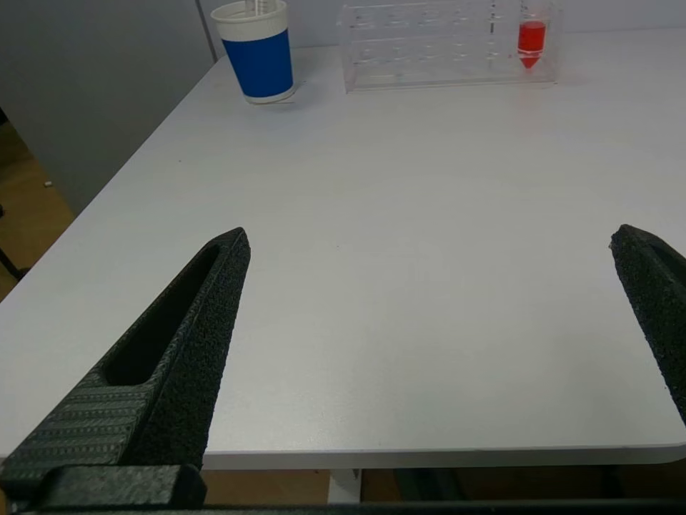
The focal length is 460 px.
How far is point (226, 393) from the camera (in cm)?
25.3
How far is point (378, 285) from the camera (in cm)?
30.8
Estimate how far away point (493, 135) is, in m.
0.446
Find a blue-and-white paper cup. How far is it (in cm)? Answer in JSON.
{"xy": [253, 34], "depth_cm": 47.7}
